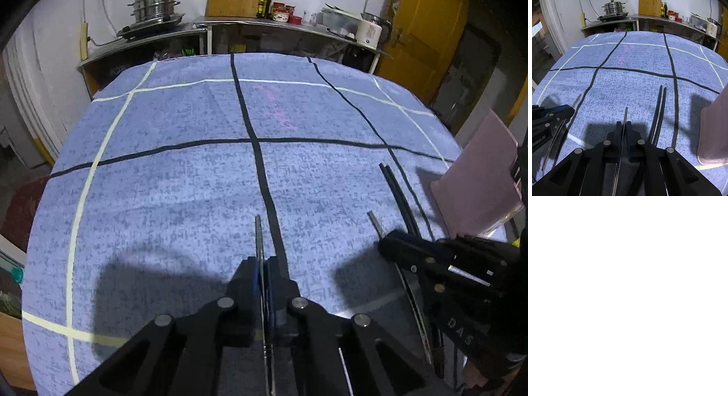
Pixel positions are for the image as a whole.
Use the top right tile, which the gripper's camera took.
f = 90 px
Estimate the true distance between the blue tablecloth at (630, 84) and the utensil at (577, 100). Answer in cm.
Somewhere around 10.5 cm.

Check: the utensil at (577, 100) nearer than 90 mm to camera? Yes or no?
No

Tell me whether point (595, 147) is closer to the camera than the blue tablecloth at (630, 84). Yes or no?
Yes

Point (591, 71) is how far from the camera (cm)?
Maybe 19.7 cm.

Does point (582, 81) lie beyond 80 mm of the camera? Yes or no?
Yes

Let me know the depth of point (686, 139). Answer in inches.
4.1 in or so.

